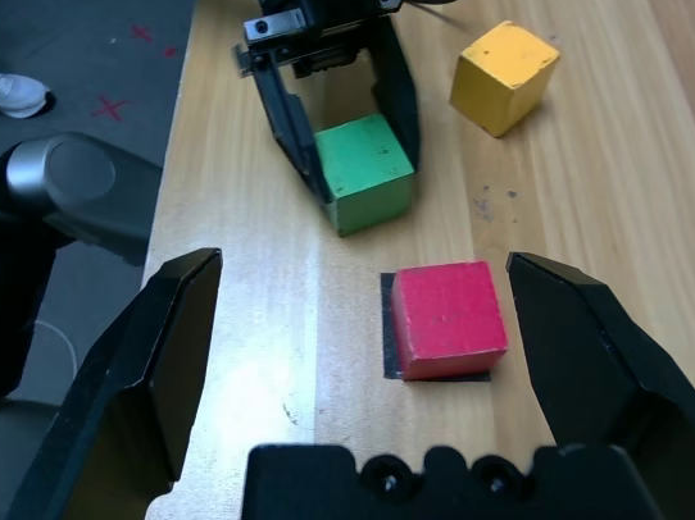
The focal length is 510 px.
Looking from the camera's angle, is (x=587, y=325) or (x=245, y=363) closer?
(x=587, y=325)

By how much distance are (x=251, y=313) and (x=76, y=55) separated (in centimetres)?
130.1

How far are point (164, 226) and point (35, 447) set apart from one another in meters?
0.182

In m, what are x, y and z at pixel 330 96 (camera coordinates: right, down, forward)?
(-0.011, -0.103, 0.315)

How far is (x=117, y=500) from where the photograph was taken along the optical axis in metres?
0.075

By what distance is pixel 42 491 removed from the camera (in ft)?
0.203

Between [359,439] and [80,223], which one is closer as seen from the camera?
[359,439]

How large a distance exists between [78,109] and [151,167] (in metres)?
0.879

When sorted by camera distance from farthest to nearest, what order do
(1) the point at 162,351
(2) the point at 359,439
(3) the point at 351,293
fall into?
(3) the point at 351,293 > (2) the point at 359,439 > (1) the point at 162,351

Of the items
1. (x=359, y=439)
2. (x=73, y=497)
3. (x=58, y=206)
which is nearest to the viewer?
(x=73, y=497)

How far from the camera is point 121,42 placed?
125.4 cm

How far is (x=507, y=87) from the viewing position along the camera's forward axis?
0.269m

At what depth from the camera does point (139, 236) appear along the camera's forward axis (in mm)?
441

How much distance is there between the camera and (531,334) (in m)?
0.119

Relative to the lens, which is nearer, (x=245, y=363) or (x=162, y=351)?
(x=162, y=351)

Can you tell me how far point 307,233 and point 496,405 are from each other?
0.413 ft

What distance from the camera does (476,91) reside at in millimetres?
288

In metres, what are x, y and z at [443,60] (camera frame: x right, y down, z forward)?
(0.062, -0.130, 0.327)

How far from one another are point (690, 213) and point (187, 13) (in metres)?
1.342

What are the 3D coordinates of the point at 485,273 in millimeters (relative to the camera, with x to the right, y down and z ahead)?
(59, 6, 222)

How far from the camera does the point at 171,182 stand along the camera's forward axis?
28.4 cm

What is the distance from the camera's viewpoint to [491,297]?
0.711 ft

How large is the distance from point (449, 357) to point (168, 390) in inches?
5.61
